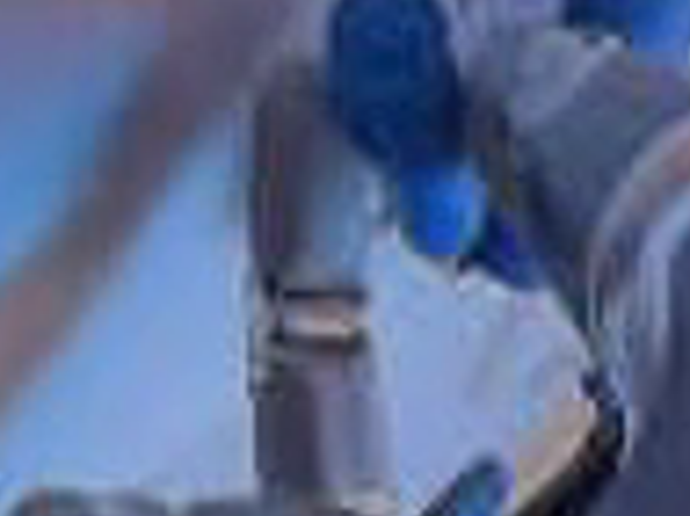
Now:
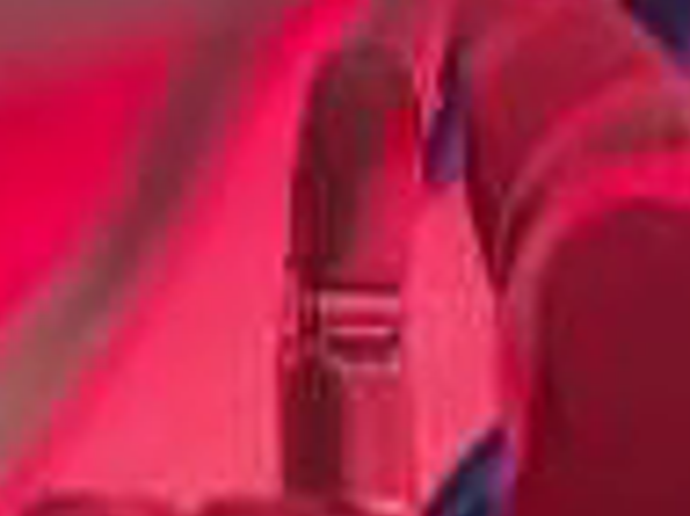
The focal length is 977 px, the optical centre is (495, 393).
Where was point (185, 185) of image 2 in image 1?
[106, 249]
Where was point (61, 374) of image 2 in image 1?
out of view
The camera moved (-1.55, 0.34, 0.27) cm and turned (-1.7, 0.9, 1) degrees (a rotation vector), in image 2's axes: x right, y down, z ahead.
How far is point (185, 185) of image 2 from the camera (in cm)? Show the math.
Same point in image 1: (106, 249)
Lens distortion: too large to triangulate
Estimated depth ≈ 12.7 cm
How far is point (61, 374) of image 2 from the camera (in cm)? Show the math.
Same point in image 1: out of view, so can't triangulate
Estimated depth ≈ 12.9 cm
